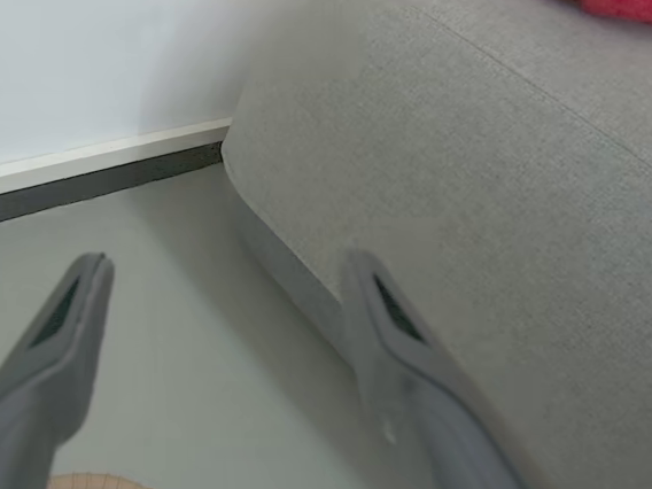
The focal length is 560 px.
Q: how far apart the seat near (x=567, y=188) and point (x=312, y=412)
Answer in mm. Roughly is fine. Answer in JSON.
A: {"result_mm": 295}
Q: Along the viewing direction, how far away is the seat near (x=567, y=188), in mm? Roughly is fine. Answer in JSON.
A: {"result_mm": 369}
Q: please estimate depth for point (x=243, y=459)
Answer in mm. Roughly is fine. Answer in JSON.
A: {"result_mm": 467}
